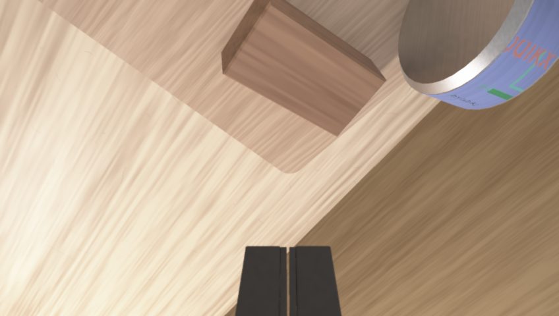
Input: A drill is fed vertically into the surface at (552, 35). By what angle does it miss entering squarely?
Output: 9°.
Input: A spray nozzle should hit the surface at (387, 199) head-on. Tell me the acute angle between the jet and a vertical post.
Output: 90°.
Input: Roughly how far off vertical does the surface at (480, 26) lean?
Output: 0°.
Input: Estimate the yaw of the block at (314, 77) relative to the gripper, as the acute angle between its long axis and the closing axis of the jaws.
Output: 36°.
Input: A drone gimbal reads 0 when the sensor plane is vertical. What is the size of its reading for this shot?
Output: 52°.
